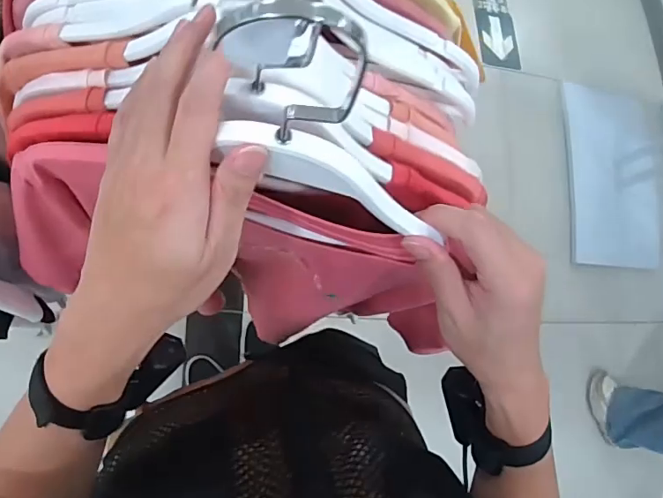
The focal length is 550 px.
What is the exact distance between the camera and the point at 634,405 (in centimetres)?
140.0

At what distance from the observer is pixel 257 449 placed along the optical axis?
1.263 feet

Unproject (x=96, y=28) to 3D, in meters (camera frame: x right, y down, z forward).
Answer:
(-0.160, -0.158, 0.336)

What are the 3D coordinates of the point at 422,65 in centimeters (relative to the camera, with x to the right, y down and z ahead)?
(7.3, -13.5, 39.3)

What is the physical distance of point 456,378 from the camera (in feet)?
1.361

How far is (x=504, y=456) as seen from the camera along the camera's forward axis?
0.367 meters

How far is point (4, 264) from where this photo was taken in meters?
0.482

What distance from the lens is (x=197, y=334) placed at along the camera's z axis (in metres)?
1.333

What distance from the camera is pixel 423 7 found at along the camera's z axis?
16.37 inches

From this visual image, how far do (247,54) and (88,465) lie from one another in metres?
0.299

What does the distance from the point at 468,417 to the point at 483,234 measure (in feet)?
0.548

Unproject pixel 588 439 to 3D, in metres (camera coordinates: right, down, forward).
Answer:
(0.968, 0.671, 1.742)

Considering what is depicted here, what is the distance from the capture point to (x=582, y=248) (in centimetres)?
160.2

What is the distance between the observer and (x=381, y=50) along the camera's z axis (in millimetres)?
370
